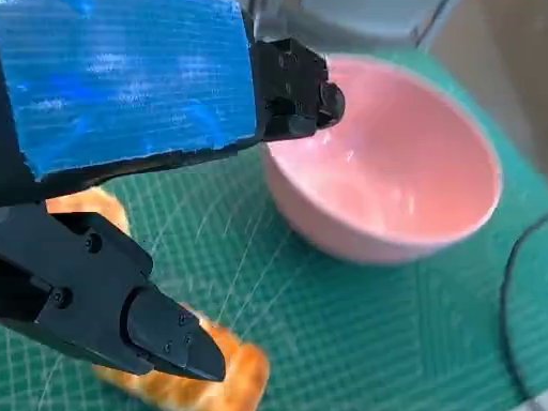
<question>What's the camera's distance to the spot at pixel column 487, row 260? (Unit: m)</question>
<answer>0.40 m.</answer>
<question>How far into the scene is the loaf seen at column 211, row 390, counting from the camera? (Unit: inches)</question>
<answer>9 in.</answer>
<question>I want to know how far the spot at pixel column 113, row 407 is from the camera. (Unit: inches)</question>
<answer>10 in.</answer>
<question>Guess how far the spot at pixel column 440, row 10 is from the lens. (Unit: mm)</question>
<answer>1023 mm.</answer>
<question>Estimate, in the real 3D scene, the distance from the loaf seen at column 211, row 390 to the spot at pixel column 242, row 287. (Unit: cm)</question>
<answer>11 cm.</answer>
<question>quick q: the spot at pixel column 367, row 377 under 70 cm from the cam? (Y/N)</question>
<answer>Y.</answer>
